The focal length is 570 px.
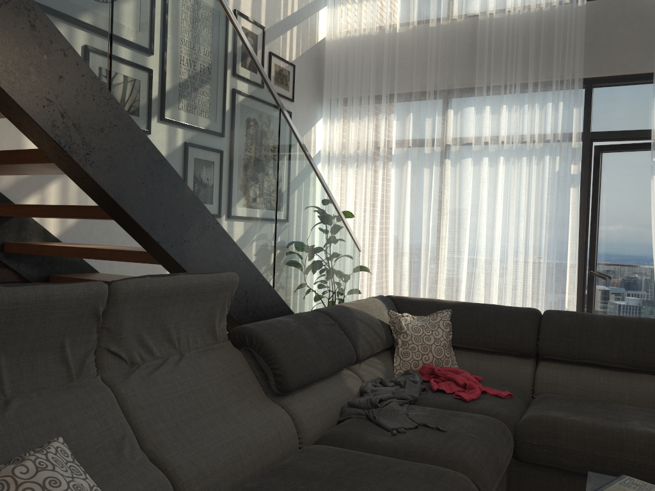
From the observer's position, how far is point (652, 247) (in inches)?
164

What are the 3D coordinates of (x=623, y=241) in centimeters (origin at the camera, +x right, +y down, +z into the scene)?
(247, -3, 472)

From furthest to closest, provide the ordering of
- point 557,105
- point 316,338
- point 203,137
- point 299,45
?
point 299,45
point 557,105
point 316,338
point 203,137

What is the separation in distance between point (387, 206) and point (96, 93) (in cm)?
375

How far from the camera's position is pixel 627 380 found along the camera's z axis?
9.25 ft

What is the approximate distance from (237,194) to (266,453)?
3.69 feet

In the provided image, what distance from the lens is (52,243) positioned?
2853 mm

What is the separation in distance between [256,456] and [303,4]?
4433 millimetres

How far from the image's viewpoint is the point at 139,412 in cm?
167

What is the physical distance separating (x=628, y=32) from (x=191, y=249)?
13.2 ft

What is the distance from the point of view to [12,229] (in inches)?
110

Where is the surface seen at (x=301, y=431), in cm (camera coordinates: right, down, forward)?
(-10, 70, 213)

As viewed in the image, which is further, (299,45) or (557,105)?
(299,45)

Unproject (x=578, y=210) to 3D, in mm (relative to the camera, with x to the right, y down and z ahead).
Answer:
(1976, -274, 4465)

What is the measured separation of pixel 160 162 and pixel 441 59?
3.59 metres

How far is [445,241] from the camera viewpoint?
4956 millimetres

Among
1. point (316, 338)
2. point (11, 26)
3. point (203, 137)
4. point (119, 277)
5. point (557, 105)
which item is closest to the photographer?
point (11, 26)

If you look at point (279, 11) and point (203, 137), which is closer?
point (203, 137)

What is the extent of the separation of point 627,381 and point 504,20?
3184 mm

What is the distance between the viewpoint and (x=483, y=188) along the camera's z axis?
4930 mm

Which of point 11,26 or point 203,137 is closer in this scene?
point 11,26

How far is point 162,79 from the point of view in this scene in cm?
208

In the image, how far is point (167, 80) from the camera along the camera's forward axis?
2.10m
